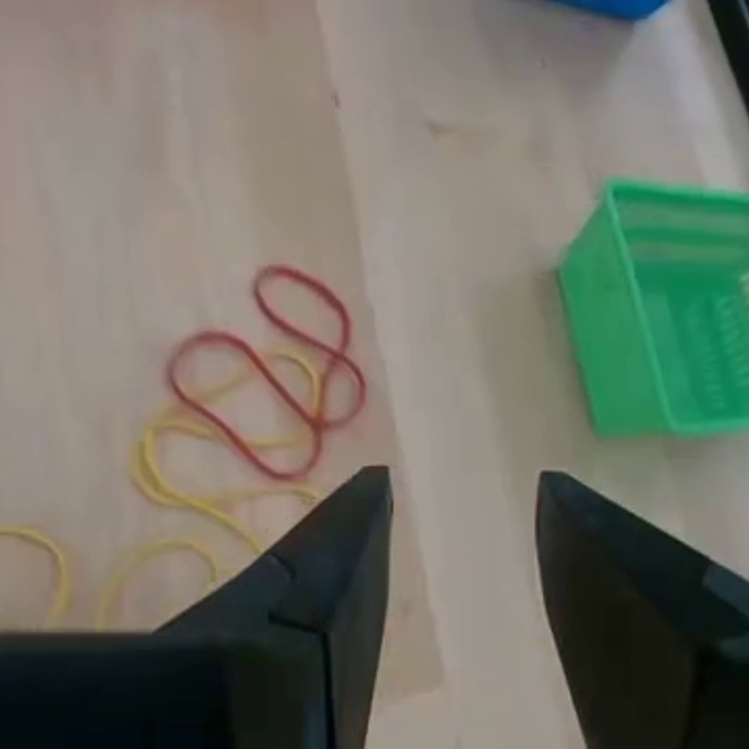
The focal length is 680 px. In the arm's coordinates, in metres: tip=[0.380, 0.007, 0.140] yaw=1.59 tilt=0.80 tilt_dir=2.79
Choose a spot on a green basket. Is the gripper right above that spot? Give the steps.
Green basket: pixel (722, 342)
Spot straight below the gripper: (285, 574)
Offset right in the image ≈ 0.235 m
Offset up in the image ≈ 0.132 m
Image right, in the arm's axes = (cos(yaw), sin(yaw)) = (cos(1.59), sin(1.59)) = (-0.019, 1.000)
Image up, in the arm's axes = (-sin(yaw), cos(yaw)) = (-1.000, -0.019)
Move = offset right * image right + offset up * image up = 0.235 * (-0.019, 1.000) + 0.132 * (-1.000, -0.019) = (-0.136, 0.232) m
New position = tip + move = (0.380, 0.007) + (-0.136, 0.232) = (0.244, 0.239) m
Length of the move = sqrt((-0.136)^2 + 0.232^2) = 0.269 m
Lined up (within 0.02 m)? 0.269 >= 0.02, so no
